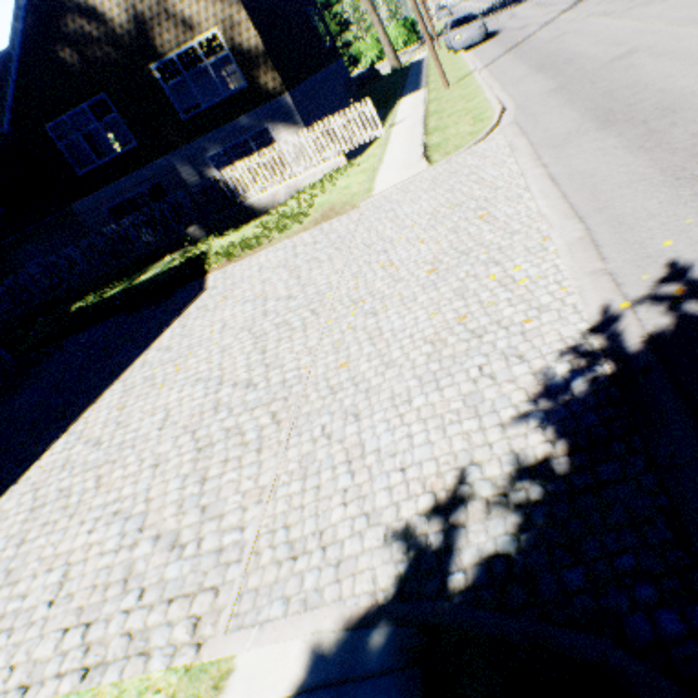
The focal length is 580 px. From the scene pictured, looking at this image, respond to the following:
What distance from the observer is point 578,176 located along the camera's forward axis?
8.09 meters

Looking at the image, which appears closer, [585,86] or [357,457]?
[357,457]

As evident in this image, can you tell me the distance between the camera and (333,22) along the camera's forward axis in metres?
55.5

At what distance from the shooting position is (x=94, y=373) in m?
11.5

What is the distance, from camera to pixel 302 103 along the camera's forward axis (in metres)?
22.3

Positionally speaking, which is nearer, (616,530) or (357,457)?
(616,530)

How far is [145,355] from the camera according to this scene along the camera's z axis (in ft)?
36.0

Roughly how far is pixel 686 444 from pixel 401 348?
3.27 metres

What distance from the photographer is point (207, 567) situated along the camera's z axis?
505 centimetres

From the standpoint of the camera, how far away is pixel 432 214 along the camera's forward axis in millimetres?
9639

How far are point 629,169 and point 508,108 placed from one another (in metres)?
7.42

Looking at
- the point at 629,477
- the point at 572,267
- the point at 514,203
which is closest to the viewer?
the point at 629,477

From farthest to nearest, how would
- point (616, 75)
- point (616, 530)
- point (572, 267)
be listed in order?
point (616, 75) > point (572, 267) > point (616, 530)

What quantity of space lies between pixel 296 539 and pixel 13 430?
27.2ft

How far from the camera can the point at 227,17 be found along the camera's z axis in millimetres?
19891

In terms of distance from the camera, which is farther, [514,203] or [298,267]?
[298,267]

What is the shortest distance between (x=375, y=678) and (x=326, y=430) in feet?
8.96

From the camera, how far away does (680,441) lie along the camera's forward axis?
3.63 meters

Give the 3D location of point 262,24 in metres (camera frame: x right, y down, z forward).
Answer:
(-3.09, -11.87, 21.01)

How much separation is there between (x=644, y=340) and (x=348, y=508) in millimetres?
2731

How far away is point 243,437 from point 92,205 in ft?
69.0

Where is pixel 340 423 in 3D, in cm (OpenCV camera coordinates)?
(-5, 71, 580)

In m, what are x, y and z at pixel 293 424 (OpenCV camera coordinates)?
(-0.56, 0.78, 6.28)
